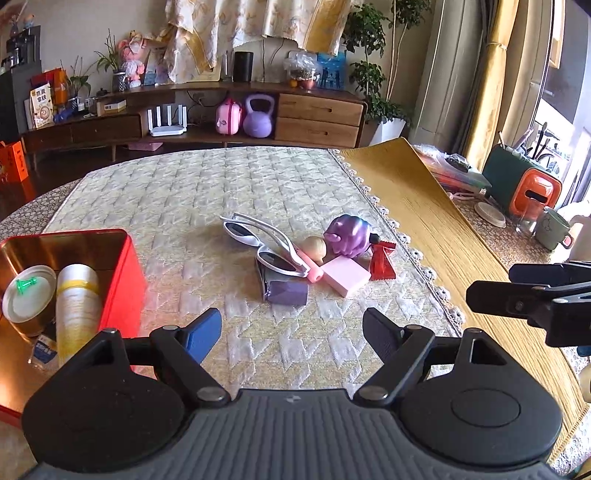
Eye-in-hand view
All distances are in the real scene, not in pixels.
how far point [484, 153] from point [328, 114]
Tell me briefly. Answer: Roughly 982 mm in a straight line.
If I'm looking through this camera, how far away is point [484, 153]? Tell me briefly. Answer: 1304 mm, roughly.
How far are point [417, 329] and point [209, 281] from each other? Tell me briefly. Answer: Around 218 mm.
Point [417, 329] and point [369, 328]: which one is nearer to the camera? Answer in a sentence. Answer: Pretty sure it's point [417, 329].
Distance from camera: which is greater, point [300, 219] or point [328, 114]? Answer in a sentence. Answer: The more distant is point [328, 114].
I'd like the distance from the camera to point [290, 87]. Tell me briefly. Answer: Around 1490 mm.
Compute the depth of point [209, 281] in camera coordinates. Tell me briefly. Answer: Maybe 269 mm.
